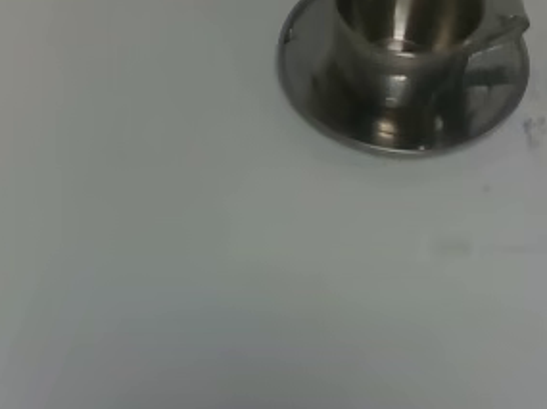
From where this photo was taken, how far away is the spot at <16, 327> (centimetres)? 39.1 centimetres
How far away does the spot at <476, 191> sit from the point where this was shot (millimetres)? 432 millimetres
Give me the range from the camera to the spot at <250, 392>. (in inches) 15.0 inches
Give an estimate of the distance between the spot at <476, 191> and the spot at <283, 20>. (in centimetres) 10.9 centimetres
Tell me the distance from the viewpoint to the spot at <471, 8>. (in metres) 0.428 metres
